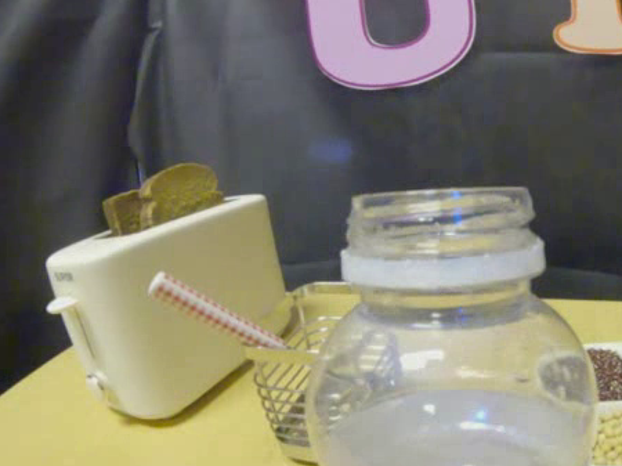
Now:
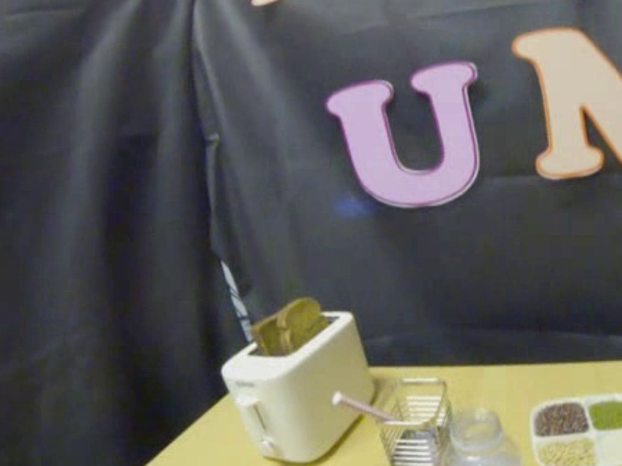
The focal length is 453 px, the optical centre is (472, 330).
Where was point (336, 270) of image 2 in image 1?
[272, 169]
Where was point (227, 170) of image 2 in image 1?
[166, 63]
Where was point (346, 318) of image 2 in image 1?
[252, 200]
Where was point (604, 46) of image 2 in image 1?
out of view
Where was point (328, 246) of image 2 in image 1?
[263, 146]
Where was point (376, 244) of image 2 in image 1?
[327, 139]
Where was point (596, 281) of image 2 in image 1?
[619, 198]
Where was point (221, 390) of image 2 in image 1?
hidden
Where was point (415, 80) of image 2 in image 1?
out of view
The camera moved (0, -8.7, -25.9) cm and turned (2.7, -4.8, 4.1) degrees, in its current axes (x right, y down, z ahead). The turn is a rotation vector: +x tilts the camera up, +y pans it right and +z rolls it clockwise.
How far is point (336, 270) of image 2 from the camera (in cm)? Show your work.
Same point in image 1: (272, 169)
Lens distortion: too large to triangulate
Depth ≈ 95.9 cm
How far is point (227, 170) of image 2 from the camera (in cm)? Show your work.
Same point in image 1: (166, 63)
Lens distortion: too large to triangulate
Depth ≈ 89.7 cm
